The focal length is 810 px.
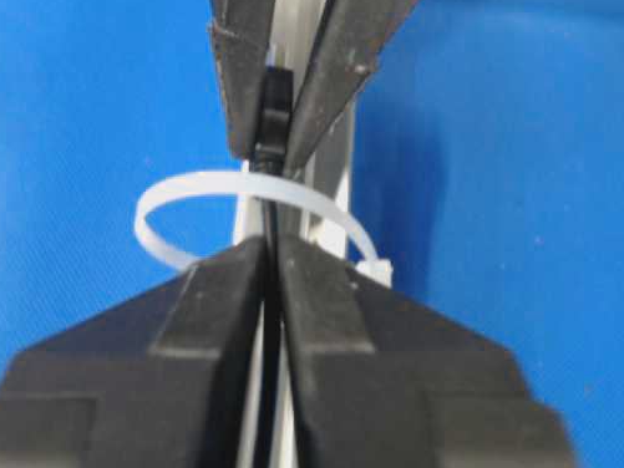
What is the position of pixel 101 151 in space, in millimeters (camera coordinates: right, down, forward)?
(-65, -26, 249)

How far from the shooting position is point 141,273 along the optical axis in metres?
0.231

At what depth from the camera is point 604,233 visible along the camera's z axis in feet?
0.820

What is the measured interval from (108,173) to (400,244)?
0.091 metres

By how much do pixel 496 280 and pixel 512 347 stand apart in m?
0.021

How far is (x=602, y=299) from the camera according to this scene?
0.786 feet

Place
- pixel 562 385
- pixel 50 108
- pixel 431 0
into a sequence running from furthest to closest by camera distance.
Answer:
1. pixel 431 0
2. pixel 50 108
3. pixel 562 385

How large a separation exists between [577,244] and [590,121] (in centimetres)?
4.8

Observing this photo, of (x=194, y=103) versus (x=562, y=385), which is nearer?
(x=562, y=385)

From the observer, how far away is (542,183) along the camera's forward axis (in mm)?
257

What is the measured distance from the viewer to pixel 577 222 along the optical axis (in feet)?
0.824

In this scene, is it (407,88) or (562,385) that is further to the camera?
(407,88)

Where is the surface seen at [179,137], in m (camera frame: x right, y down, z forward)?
(-0.042, -0.030, 0.254)

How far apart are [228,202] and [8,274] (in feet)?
0.219

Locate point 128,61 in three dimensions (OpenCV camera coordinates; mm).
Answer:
(-61, -57, 266)

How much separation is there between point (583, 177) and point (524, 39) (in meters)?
0.058

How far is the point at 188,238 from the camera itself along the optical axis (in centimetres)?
23.7

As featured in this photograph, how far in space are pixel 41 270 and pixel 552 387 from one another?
0.146 m

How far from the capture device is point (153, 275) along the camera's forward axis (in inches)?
9.08

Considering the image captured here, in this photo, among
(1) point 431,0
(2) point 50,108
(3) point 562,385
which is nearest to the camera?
(3) point 562,385

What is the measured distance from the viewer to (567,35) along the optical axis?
287 millimetres

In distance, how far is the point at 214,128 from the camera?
0.256 meters

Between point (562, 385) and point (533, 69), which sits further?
point (533, 69)
